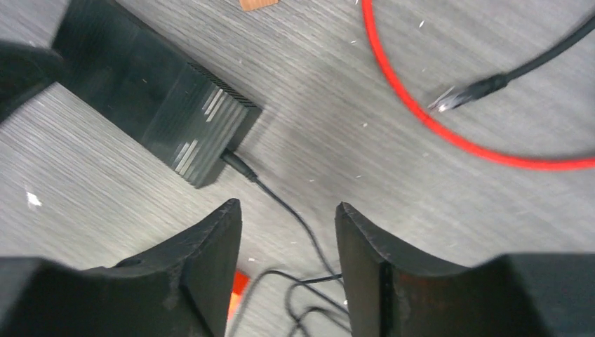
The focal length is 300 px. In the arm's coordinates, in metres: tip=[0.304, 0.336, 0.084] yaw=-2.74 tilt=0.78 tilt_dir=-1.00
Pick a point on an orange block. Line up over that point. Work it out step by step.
Orange block: pixel (241, 280)
Where the gripper would land: (305, 186)
Offset right in the image ≈ -0.050 m
Offset up in the image ≈ -0.074 m
Image right, in the arm's axes = (cos(yaw), sin(yaw)) = (cos(-2.74), sin(-2.74)) = (-0.920, -0.391)
Image up, in the arm's axes = (-sin(yaw), cos(yaw)) = (0.391, -0.920)
Move = offset right × image right + offset up × image up = -0.050 × (-0.920, -0.391) + (-0.074) × (0.391, -0.920) = (0.017, 0.088) m
Goal = tip + move = (0.304, 0.336) + (0.017, 0.088) = (0.321, 0.424) m
Length of the move = √(0.017² + 0.088²) = 0.090 m
Lined up before the move (within 0.02 m)? 0.090 ≥ 0.02, so no
